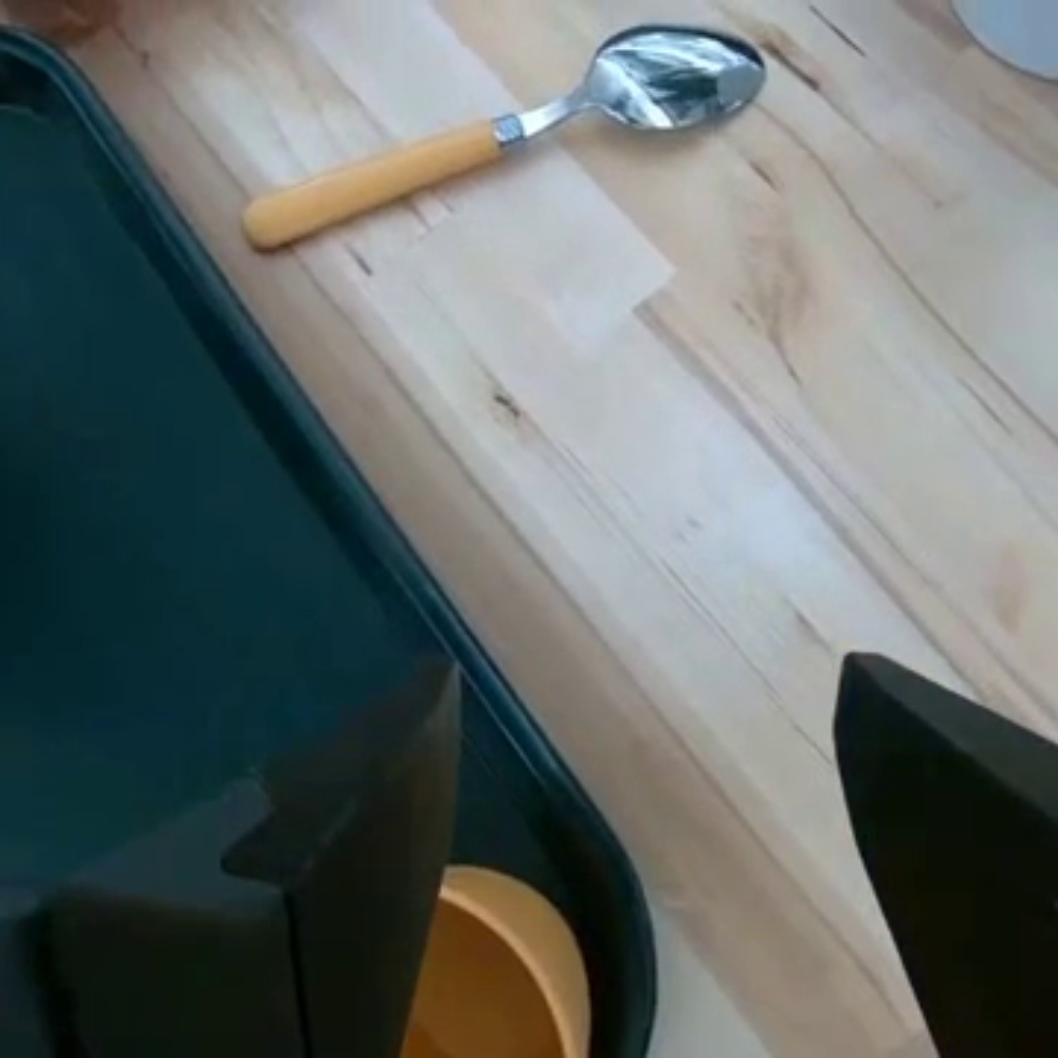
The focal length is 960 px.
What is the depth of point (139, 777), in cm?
30.6
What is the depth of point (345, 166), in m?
0.342
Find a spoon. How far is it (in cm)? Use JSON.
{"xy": [677, 74], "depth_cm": 33.4}
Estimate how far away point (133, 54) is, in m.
0.372
